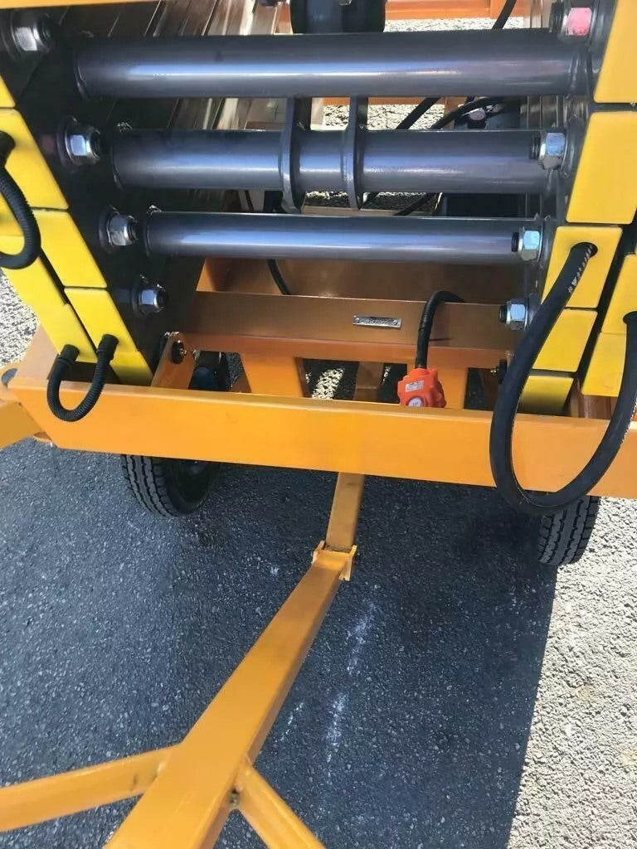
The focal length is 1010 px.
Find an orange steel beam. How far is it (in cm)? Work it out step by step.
Pixel: (340, 330)
Endpoints: (184, 322), (516, 338)
Size in pixels = √((516 - 184)² + (338 - 322)²) = 332 px
Physical size ≈ 55.4 cm
Distance from the camera = focal length · physical size / size in pixels = 1010 · 55.4 / 332 = 168.5 cm
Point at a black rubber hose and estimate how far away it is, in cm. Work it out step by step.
Pixel: (93, 389)
Endpoints: (55, 416), (109, 335)
Size in pixels = √((109 - 55)² + (416 - 335)²) = 97 px
Physical size ≈ 13.9 cm
Distance from the camera = focal length · physical size / size in pixels = 1010 · 13.9 / 97 = 144.7 cm
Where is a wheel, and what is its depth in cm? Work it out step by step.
Pixel: (177, 473)
Endpoints: (155, 515), (221, 355)
Size in pixels = √((221 - 155)² + (515 - 355)²) = 173 px
Physical size ≈ 33.6 cm
Distance from the camera = focal length · physical size / size in pixels = 1010 · 33.6 / 173 = 196.2 cm
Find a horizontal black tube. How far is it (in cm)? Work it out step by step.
Pixel: (334, 64)
Endpoints: (75, 68), (581, 64)
Size in pixels = √((581 - 75)² + (68 - 64)²) = 506 px
Physical size ≈ 61.7 cm
Distance from the camera = focal length · physical size / size in pixels = 1010 · 61.7 / 506 = 123.2 cm
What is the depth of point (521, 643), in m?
1.91
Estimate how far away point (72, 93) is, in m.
1.27
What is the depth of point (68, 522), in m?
2.18
